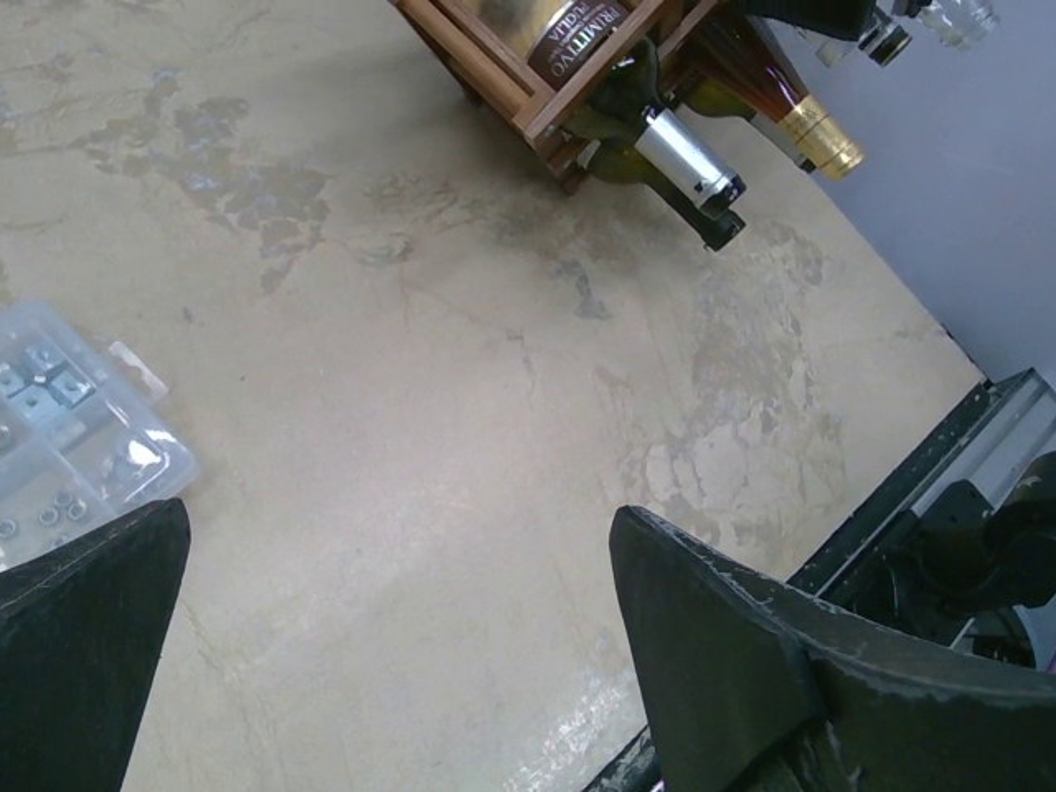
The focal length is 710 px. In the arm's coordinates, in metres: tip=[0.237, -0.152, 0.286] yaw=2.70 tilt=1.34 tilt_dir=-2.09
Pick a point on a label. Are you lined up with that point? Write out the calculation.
Label: at (576, 32)
Spot straight below the gripper: (271, 674)
Offset right in the picture ≈ 0.118 m
Offset up in the picture ≈ 0.326 m
Picture right, in the arm's axes = (cos(yaw), sin(yaw)) = (cos(2.70), sin(2.70)) = (-0.904, 0.427)
Picture up, in the arm's axes = (-sin(yaw), cos(yaw)) = (-0.427, -0.904)
Move = offset right · picture right + offset up · picture up = 0.118 · (-0.904, 0.427) + 0.326 · (-0.427, -0.904) = (-0.246, -0.244) m
New position = tip + move = (0.237, -0.152) + (-0.246, -0.244) = (-0.009, -0.396) m
Distance to move = √((-0.246)² + (-0.244)²) = 0.346 m
Lined up (within 0.02 m)? 0.346 ≥ 0.02, so no
